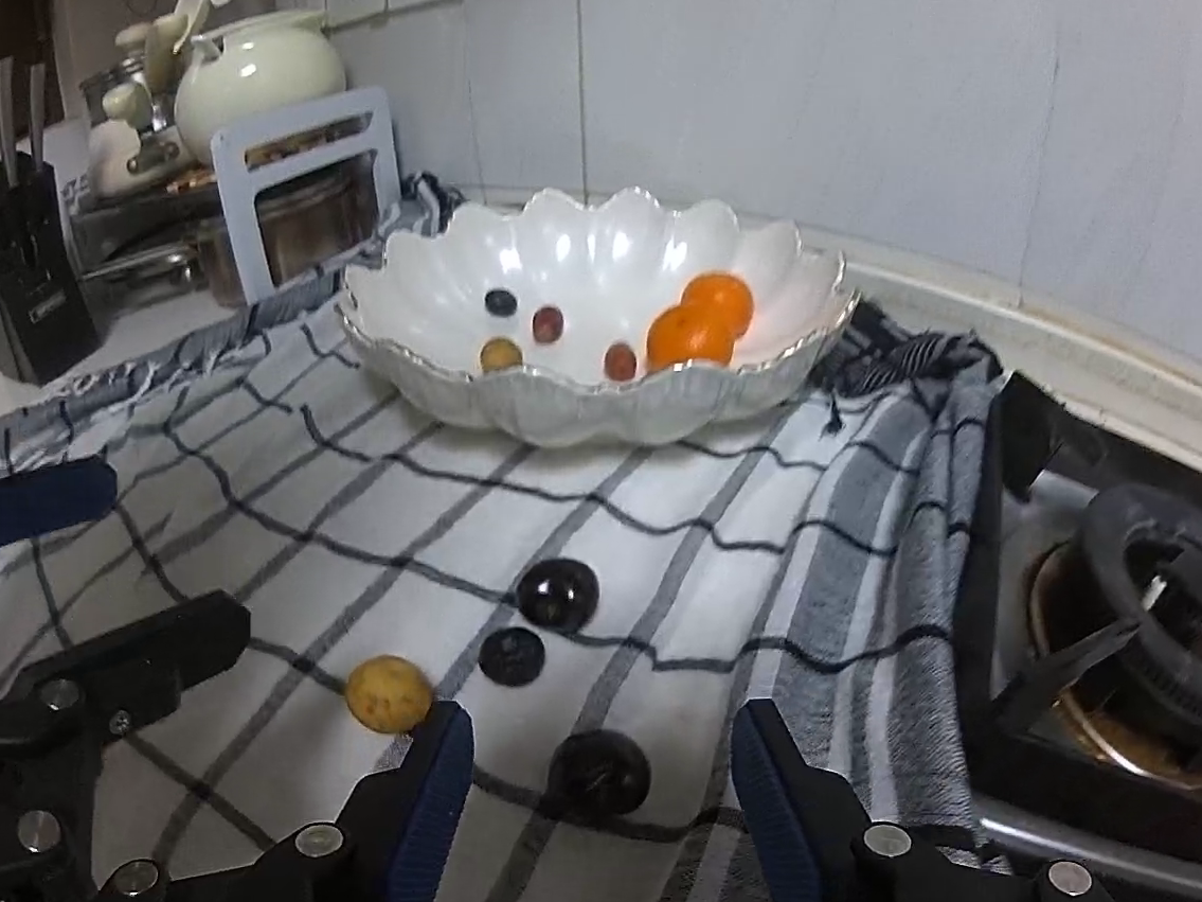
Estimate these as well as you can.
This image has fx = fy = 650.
If the robot picked up the white scalloped bowl at (619, 261) and carried it to the dark round fruit at (559, 591), would that object end up farther from the camera or closer to it than where it started?
A) farther
B) closer
B

Is the dark round fruit at (559, 591) wider than a width of 4 cm?
A) Yes
B) No
B

To place the white scalloped bowl at (619, 261) at the dark round fruit at (559, 591), would a person move it down or up in the picture?
A) down
B) up
A

